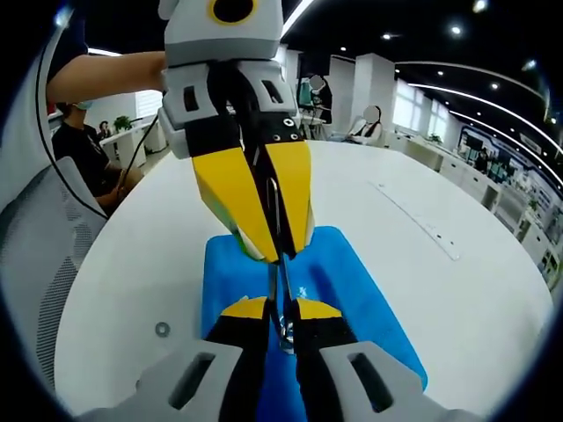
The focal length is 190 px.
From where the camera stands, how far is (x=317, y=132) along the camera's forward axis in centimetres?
227.2

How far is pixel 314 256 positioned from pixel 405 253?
149 millimetres

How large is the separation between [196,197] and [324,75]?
183.6cm

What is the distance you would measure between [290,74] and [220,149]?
471.8 cm

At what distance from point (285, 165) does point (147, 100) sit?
205.75 inches

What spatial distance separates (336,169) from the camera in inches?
19.06

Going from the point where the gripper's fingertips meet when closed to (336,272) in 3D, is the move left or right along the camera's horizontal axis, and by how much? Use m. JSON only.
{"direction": "right", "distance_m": 0.047}

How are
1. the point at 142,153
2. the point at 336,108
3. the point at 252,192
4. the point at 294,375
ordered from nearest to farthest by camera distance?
the point at 252,192 → the point at 294,375 → the point at 142,153 → the point at 336,108

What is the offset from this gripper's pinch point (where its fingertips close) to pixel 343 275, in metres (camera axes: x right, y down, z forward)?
(0.050, -0.008, 0.029)

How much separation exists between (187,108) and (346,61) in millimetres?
5327

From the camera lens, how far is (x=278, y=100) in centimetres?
9.0

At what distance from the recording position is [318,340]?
0.063 meters

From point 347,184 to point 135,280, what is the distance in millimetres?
428

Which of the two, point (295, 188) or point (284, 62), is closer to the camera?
point (295, 188)

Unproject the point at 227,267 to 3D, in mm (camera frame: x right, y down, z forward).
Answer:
(-49, 46, 156)

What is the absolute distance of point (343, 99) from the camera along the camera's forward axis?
3861 mm

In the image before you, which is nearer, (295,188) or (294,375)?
(295,188)

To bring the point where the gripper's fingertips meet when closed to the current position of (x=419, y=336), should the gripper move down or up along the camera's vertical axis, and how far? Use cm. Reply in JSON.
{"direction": "down", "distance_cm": 6.0}

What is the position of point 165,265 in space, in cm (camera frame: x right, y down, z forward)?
(-13.5, 5.8, 17.9)

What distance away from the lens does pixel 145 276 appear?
161 millimetres

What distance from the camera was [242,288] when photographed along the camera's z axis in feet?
0.544

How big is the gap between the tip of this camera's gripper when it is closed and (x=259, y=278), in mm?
59

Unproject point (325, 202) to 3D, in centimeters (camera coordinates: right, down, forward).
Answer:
(7.4, -2.3, 32.3)

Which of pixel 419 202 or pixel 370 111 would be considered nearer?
pixel 419 202

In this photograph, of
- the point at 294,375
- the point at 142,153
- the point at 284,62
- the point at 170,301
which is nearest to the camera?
the point at 294,375

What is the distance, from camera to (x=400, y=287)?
0.569ft

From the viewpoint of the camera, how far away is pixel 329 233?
0.566 feet
